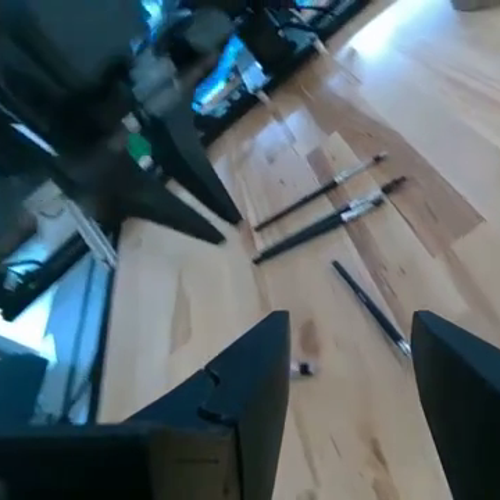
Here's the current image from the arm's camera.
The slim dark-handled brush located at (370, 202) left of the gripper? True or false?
False
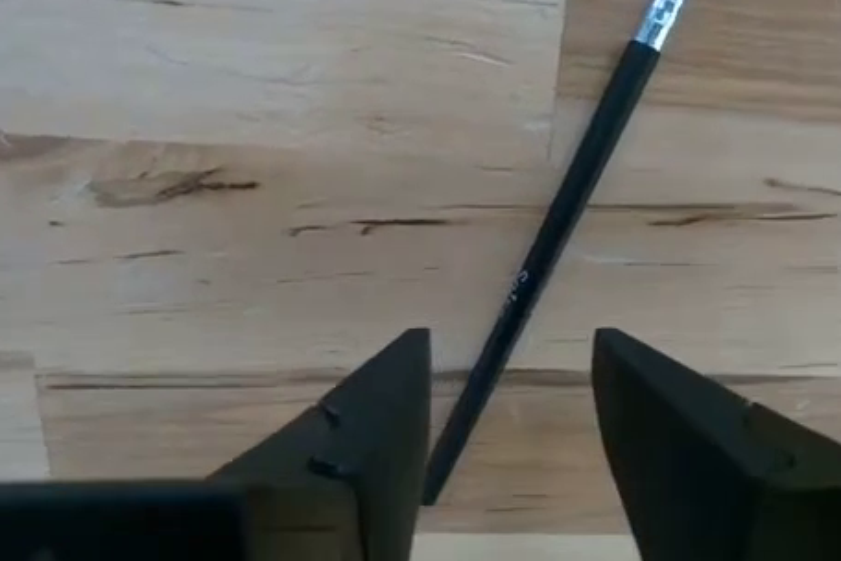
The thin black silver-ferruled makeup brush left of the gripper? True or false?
False
